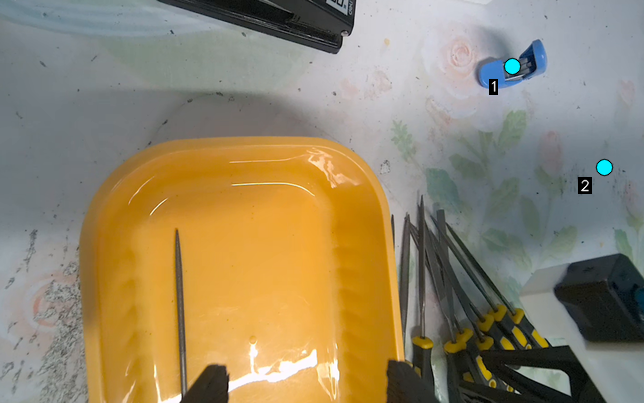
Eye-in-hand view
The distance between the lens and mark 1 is three hundred fifteen millimetres.
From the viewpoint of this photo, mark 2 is three hundred ninety-six millimetres away.
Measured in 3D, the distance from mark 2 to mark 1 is one hundred ninety-seven millimetres.
